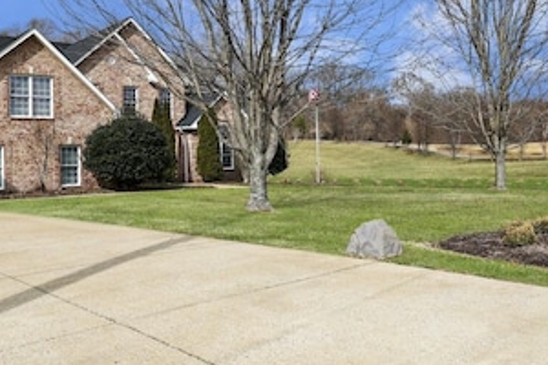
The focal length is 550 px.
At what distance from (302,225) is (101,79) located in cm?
1879

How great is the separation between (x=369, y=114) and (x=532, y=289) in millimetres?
58294

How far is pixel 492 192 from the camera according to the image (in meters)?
18.7

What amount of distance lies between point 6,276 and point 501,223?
308 inches

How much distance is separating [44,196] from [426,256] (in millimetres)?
16323

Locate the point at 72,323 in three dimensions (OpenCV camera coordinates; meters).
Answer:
(-1.52, 1.06, 4.03)

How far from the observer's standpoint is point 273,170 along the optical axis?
27.8 m

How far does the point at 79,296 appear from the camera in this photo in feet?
15.8

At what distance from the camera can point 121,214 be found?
1174cm

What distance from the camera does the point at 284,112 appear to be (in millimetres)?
12892

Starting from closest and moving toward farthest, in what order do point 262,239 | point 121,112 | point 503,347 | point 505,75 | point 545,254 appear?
point 503,347
point 545,254
point 262,239
point 505,75
point 121,112

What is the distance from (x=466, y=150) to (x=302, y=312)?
61.6m

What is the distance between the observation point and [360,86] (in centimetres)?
1307

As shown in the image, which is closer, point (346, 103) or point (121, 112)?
point (346, 103)

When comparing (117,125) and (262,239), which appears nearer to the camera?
(262,239)

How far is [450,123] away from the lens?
2151 centimetres

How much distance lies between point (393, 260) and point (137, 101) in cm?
2204

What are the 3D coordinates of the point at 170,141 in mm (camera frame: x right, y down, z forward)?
(-4627, -1843, 23841)

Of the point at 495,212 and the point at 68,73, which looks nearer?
the point at 495,212

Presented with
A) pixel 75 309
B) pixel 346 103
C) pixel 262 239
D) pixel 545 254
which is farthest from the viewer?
pixel 346 103

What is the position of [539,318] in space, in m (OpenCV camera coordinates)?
(1.93, 0.99, 4.31)

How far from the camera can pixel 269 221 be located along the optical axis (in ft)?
33.4

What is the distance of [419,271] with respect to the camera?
5.99 m
